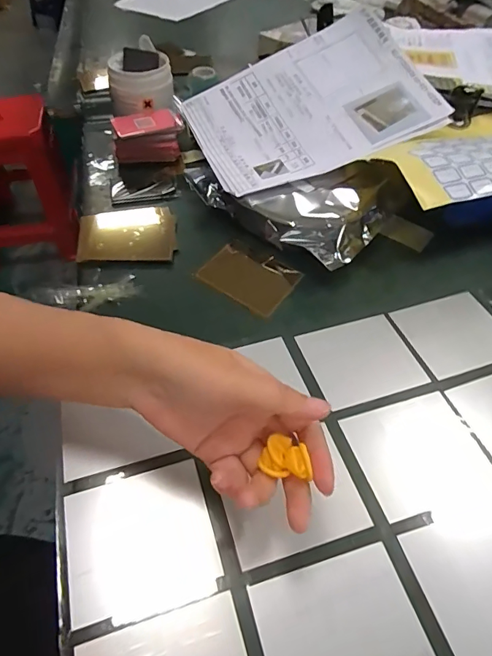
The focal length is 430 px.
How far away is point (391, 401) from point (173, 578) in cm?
22.2

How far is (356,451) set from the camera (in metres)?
0.37

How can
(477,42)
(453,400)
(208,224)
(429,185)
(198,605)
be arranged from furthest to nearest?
(477,42), (208,224), (429,185), (453,400), (198,605)

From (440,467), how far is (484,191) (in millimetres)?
290

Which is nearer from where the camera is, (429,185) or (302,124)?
(429,185)

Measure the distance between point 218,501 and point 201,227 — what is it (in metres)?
0.31

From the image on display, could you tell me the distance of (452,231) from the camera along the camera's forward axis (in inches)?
20.70

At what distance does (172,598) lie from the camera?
305 mm

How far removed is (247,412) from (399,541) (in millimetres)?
146

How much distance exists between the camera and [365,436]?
0.38 meters

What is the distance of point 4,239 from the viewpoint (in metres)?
1.32

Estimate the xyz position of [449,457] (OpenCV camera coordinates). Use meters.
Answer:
(0.159, 0.097, 0.372)

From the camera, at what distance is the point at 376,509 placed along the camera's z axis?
346mm

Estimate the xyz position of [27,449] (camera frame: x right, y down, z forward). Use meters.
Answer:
(-0.552, 0.290, 1.075)

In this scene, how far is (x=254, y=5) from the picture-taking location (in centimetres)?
101.6

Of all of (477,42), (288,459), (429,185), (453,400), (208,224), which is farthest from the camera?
(477,42)

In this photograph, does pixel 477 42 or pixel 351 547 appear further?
pixel 477 42

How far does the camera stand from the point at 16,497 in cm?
104.7

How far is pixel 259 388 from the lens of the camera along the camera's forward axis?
0.26m

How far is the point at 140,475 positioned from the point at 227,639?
116 mm

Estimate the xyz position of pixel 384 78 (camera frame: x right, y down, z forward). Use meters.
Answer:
(0.177, -0.327, 0.526)

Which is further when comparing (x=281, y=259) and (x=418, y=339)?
(x=281, y=259)

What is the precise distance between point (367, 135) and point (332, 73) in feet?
0.37
